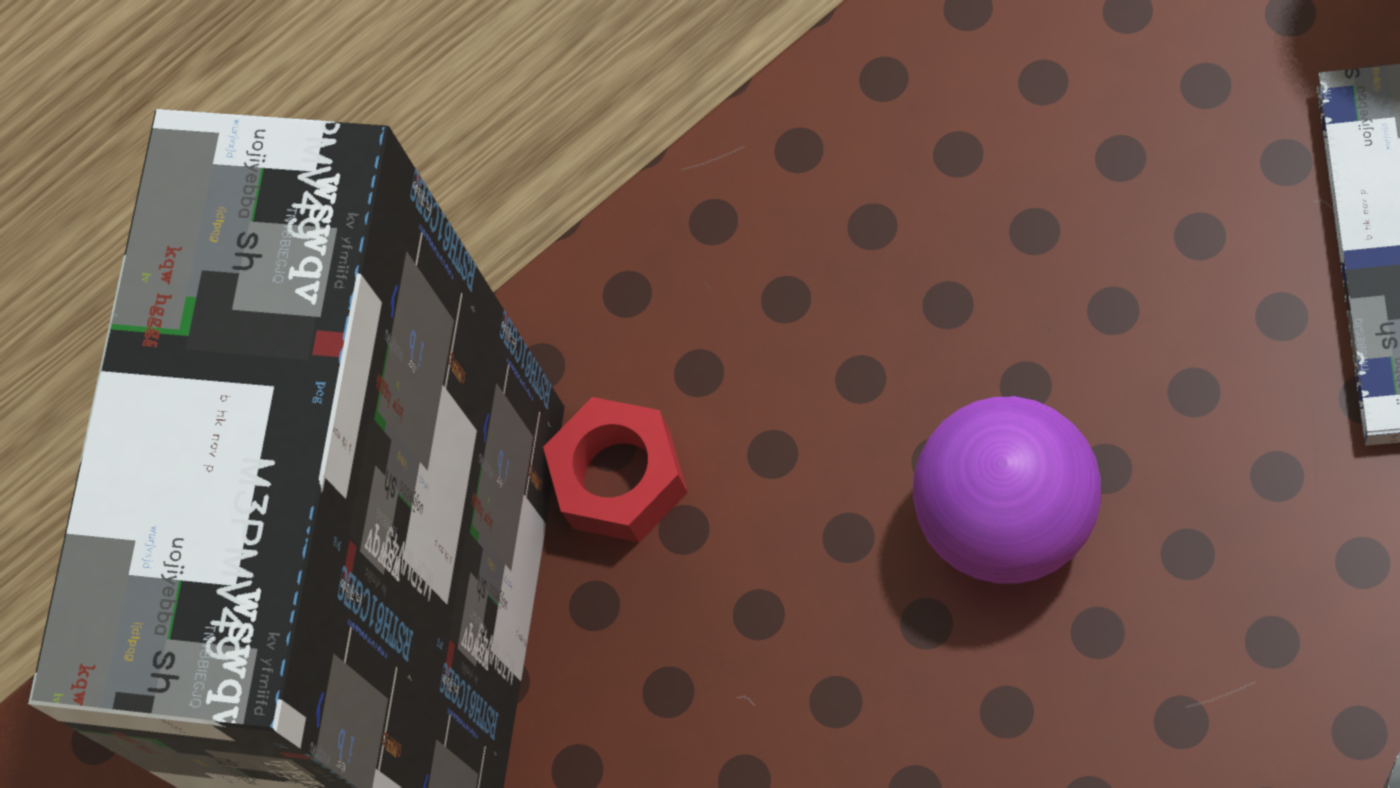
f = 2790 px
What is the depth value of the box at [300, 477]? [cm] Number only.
66.6

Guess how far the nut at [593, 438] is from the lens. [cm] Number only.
88.6

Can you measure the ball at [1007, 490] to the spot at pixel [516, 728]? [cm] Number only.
17.6

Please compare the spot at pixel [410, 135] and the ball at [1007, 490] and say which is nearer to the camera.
ball at [1007, 490]

